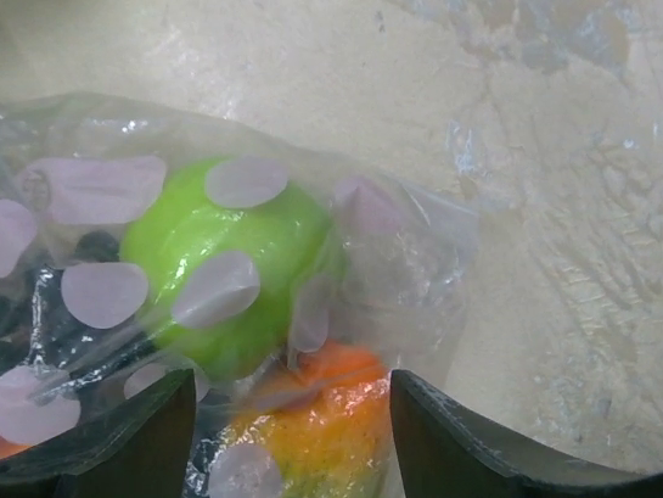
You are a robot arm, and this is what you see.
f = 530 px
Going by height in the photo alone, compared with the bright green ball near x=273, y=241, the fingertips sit lower.
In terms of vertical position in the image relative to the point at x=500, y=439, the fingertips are further up.
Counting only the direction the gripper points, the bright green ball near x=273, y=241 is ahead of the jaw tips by 3.9 cm.
